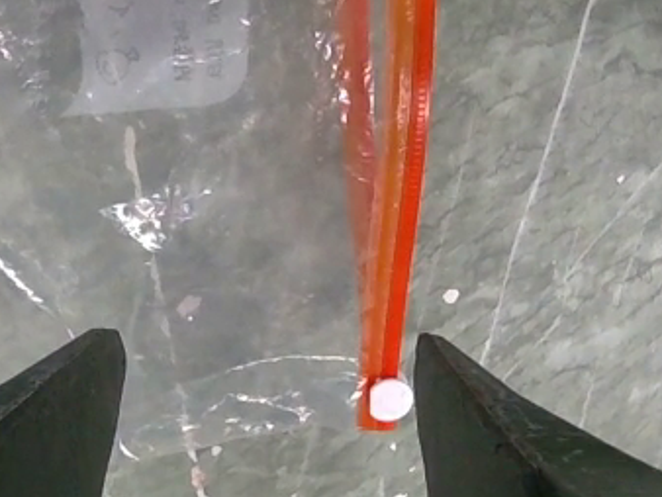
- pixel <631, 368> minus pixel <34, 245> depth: 6.4 inches.
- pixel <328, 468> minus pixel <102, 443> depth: 6.9 inches.
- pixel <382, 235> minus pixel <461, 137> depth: -3.1 inches.
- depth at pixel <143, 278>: 9.8 inches.
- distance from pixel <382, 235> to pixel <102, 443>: 4.1 inches.
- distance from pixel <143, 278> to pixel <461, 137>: 5.1 inches.
